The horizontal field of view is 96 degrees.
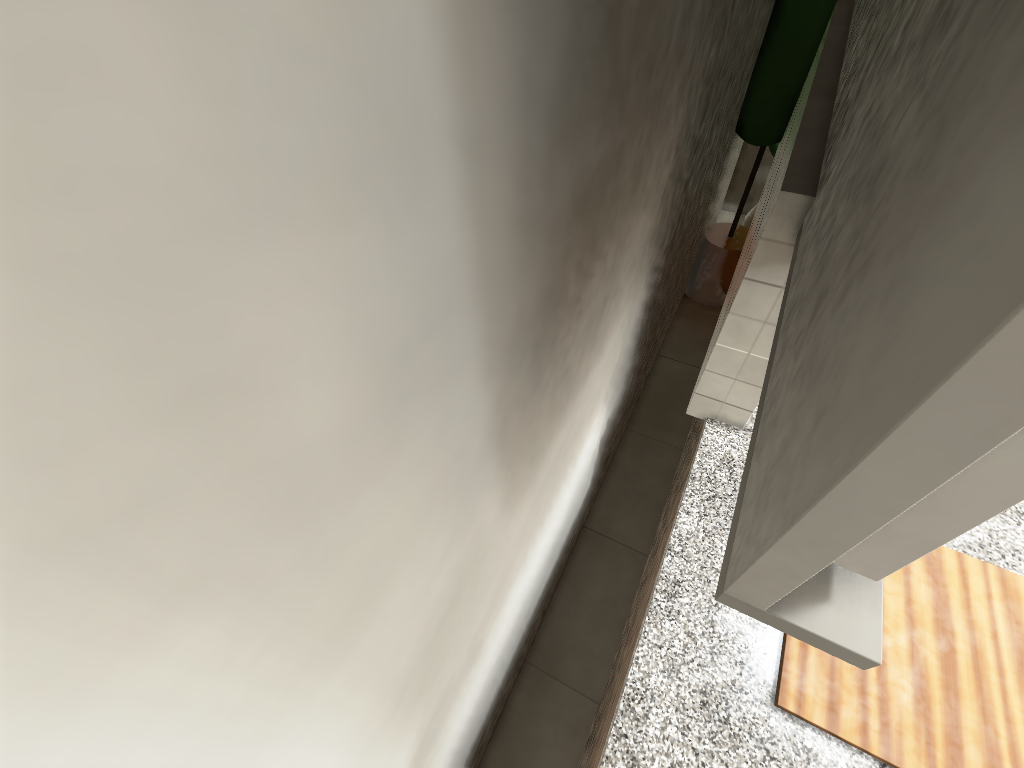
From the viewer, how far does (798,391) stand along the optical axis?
0.459m

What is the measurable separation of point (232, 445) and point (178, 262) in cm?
8.7

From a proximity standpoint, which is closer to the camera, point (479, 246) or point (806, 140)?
point (479, 246)

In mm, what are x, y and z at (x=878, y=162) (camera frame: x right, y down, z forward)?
(383, -231, 483)

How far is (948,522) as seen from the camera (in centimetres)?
34.6

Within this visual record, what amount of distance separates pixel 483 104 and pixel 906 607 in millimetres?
1302

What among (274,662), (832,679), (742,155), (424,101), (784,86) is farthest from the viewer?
(742,155)

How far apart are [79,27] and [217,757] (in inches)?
14.29

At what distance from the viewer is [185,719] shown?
0.803 feet

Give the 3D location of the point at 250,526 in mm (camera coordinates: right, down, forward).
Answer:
(-136, 74, 240)

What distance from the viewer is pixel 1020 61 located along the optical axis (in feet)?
0.837

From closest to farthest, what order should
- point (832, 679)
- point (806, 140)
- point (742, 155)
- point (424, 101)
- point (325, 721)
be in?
point (424, 101), point (325, 721), point (832, 679), point (806, 140), point (742, 155)

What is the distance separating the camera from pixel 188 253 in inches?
6.56

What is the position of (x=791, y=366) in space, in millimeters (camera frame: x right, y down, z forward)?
(320, -20, 529)

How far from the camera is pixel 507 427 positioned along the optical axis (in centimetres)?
58.0

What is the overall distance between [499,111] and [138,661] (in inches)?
14.44

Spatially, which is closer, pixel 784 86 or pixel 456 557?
pixel 456 557

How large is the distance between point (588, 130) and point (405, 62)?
307mm

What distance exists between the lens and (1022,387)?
0.656 ft

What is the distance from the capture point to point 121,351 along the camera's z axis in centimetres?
15.8

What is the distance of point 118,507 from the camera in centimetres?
17.5

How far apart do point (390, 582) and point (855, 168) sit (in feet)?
2.397

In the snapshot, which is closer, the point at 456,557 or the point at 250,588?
the point at 250,588
